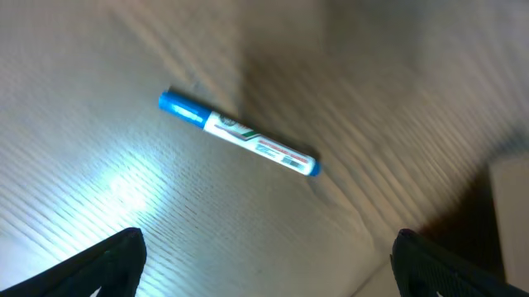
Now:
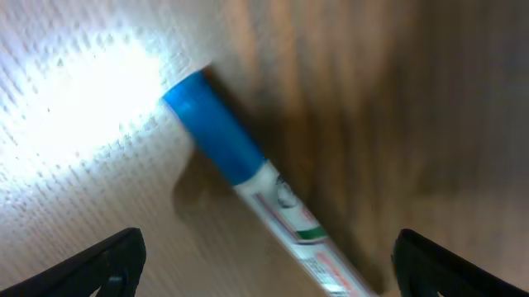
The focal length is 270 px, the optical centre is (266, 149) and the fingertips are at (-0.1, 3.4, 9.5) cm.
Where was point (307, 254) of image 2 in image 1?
[254, 144]
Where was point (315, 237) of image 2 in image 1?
[253, 134]
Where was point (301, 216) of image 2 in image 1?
[240, 127]
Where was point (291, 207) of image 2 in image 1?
[233, 125]
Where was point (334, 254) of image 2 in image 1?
[269, 140]
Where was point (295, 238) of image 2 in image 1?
[242, 138]
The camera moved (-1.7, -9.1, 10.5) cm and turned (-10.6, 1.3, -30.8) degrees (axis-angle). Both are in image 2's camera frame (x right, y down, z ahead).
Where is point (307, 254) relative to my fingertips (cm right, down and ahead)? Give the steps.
Match in image 1: (254, 144)
Lens distortion: small
With the camera's turn undone = (254, 144) rotated by (10.6, -1.3, 30.8) degrees = (266, 88)
Disparity in y = 88 - 254 = -166 px
Pixels from centre = 88 - 149 = -61 px
Depth = (focal length · move down - pixels from centre · move ahead) / disparity = (270 · (-9.1) - (-61) · 10.5) / (-166) = (-2457 - (-640.5)) / (-166) = -1816.5 / (-166) = 10.9 cm
Right of the camera = (x - centre x) · depth / focal length = (307 - 266) · 10.9 / 270 = 1.7 cm
Down from the camera = (y - centre y) · depth / focal length = (254 - 149) · 10.9 / 270 = 4.2 cm
From the fingertips = (right, down, depth) - fingertips = (1.7, 4.2, 10.9) - (-0.1, 3.4, 9.5) = (1.8, 0.8, 1.4) cm
Is that point where the fingertips would close? maybe
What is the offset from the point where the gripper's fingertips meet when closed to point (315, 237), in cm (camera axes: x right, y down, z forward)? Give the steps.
Match in image 1: (253, 134)
Lens distortion: small
With the camera's turn undone = (253, 134) rotated by (10.6, -1.3, 30.8) degrees = (270, 79)
Disparity in y = 79 - 237 = -158 px
Pixels from centre = 79 - 149 = -70 px
Depth = (focal length · move down - pixels from centre · move ahead) / disparity = (270 · (-9.1) - (-70) · 10.5) / (-158) = (-2457 - (-735)) / (-158) = -1722 / (-158) = 10.9 cm
Right of the camera = (x - centre x) · depth / focal length = (315 - 266) · 10.9 / 270 = 2.0 cm
Down from the camera = (y - centre y) · depth / focal length = (237 - 149) · 10.9 / 270 = 3.6 cm
From the fingertips = (right, down, depth) - fingertips = (2.0, 3.6, 10.9) - (-0.1, 3.4, 9.5) = (2.1, 0.2, 1.4) cm
Is that point where the fingertips would close? maybe
